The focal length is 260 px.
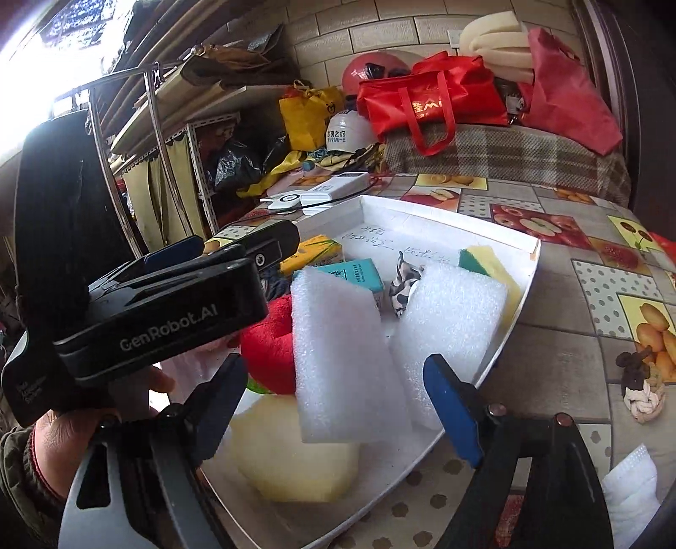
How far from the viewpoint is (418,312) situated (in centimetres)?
13.6

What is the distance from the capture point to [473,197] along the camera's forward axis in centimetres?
39.8

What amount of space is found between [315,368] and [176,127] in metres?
1.20

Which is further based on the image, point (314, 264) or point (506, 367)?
point (314, 264)

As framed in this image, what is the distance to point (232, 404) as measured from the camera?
0.09 metres

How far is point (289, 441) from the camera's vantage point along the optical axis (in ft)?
0.36

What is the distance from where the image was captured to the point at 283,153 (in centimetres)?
89.3

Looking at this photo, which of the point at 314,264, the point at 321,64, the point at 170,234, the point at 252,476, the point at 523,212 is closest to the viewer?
the point at 252,476

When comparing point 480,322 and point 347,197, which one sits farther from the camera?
point 347,197

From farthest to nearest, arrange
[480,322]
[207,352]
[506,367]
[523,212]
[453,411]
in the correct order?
[523,212] > [207,352] > [506,367] > [480,322] > [453,411]

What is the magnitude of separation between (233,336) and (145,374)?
0.12 m

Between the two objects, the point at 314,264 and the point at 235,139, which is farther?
the point at 235,139

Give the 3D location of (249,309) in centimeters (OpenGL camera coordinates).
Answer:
(-2.5, -0.7, -7.3)

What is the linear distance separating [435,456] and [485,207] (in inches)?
14.96

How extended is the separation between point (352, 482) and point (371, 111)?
781 millimetres

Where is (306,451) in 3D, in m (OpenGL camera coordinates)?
(-0.013, -0.078, -0.105)

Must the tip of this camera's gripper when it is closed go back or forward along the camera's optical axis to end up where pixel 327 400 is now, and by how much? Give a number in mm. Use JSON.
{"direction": "back", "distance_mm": 33}

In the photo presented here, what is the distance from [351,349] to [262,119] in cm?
128.6

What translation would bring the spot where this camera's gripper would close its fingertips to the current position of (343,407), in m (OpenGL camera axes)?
(0.002, -0.013, 0.031)

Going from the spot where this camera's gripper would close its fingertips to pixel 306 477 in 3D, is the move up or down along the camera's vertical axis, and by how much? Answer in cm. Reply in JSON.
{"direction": "down", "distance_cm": 5.2}

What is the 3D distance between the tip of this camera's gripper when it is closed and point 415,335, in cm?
4.3

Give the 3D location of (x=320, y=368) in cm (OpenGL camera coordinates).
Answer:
(-0.6, -3.4, -10.4)

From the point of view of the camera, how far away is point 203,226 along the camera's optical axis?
1036 millimetres

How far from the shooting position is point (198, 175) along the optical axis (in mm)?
910

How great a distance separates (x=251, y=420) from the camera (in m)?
0.12

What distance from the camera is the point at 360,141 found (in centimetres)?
76.4

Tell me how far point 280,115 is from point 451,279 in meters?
1.23
